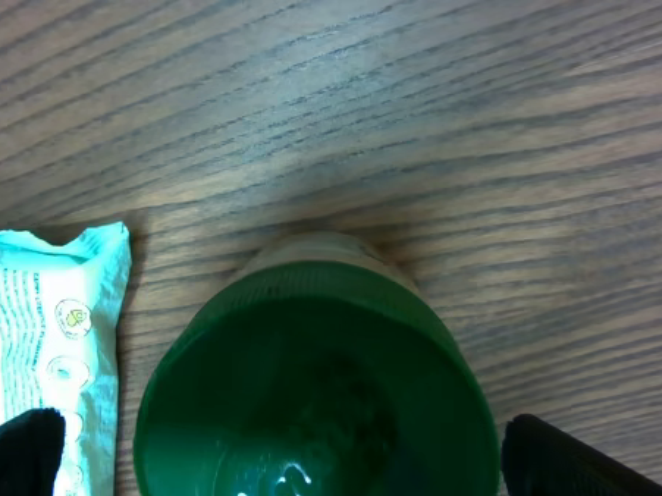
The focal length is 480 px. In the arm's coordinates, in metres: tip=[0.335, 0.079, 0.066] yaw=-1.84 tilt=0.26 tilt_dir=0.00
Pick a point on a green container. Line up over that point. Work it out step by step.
Green container: at (319, 396)
Going straight down, the gripper lands at: (284, 436)
Error right in the image ≈ 0.007 m
Error up in the image ≈ 0.016 m
Image right, in the arm's axes = (cos(yaw), sin(yaw)) = (cos(-1.84), sin(-1.84)) = (-0.266, -0.964)
Image up, in the arm's axes = (-sin(yaw), cos(yaw)) = (0.964, -0.266)
Move = error right × image right + error up × image up = 0.007 × (-0.266, -0.964) + 0.016 × (0.964, -0.266) = (0.014, -0.011) m
New position = tip + move = (0.335, 0.079) + (0.014, -0.011) = (0.349, 0.068) m
Distance to move = √(0.014² + (-0.011)²) = 0.018 m
Lined up before moving (within 0.02 m)? 0.018 < 0.02, so yes
